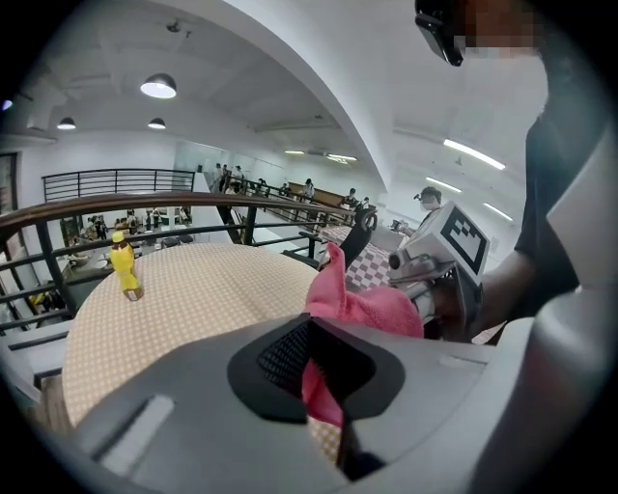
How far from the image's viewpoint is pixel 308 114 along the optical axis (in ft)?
12.391

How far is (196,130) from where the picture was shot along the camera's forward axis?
3961 millimetres

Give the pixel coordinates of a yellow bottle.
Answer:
(124, 267)

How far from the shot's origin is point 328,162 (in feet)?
22.101

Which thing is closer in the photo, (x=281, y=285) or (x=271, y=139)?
(x=281, y=285)

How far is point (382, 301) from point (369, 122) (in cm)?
323.4

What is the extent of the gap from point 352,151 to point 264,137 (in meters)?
4.452

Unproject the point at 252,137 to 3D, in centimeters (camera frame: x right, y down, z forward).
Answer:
(-273.7, -517.3, 583.0)

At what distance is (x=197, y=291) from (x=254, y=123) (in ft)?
24.777

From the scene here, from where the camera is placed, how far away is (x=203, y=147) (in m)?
4.873

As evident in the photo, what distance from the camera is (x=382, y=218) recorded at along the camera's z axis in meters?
6.523

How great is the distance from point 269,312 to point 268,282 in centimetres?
16.5

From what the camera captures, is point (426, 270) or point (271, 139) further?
point (271, 139)

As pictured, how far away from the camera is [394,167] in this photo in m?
5.451

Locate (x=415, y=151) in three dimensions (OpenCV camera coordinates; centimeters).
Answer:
(377.1, -330.2, 397.9)

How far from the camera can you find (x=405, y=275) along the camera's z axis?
0.479 feet

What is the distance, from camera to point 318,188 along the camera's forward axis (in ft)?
23.632

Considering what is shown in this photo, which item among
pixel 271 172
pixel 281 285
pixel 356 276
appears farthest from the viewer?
pixel 271 172
